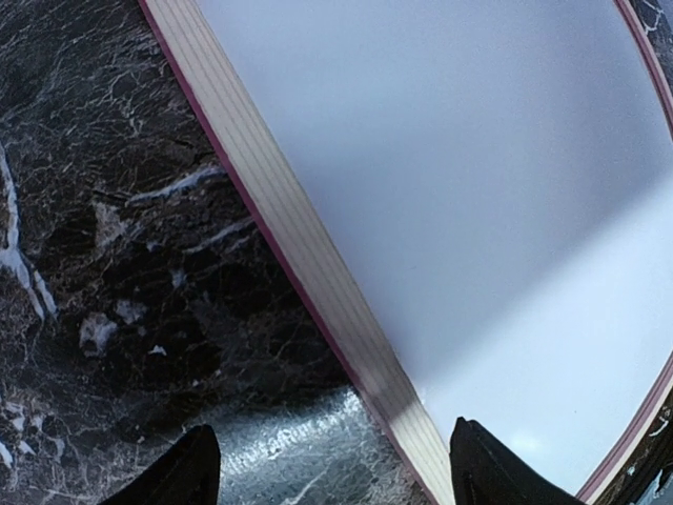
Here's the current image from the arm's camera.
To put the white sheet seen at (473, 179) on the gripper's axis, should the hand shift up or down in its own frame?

up

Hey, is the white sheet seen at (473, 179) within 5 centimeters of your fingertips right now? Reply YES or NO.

NO

